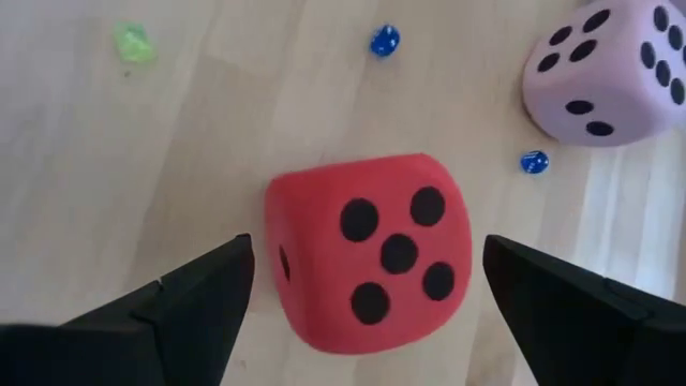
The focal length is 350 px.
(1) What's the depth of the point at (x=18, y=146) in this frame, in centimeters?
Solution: Around 15.7 cm.
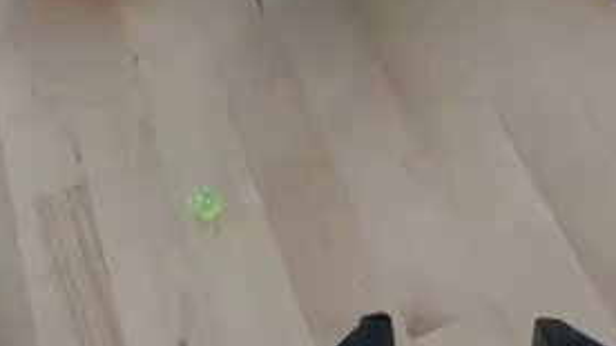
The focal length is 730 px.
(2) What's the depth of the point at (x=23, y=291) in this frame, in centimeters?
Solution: Around 42.8 cm.
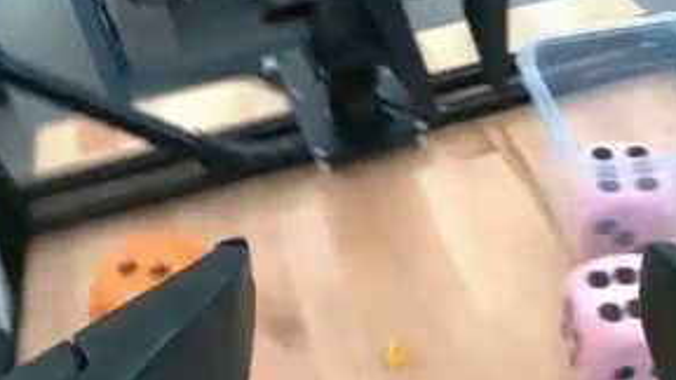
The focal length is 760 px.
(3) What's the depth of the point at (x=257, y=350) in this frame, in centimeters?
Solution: Around 63.0 cm.
